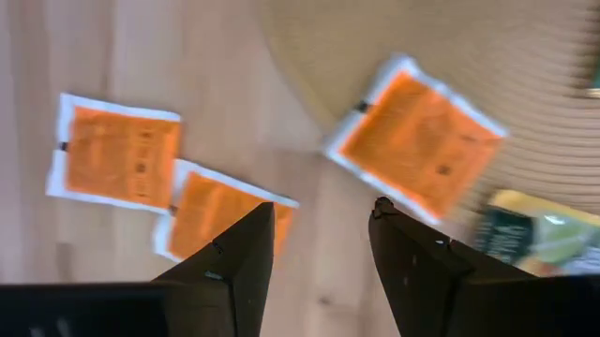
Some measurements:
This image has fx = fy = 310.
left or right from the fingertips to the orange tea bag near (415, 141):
right
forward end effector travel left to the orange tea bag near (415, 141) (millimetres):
63
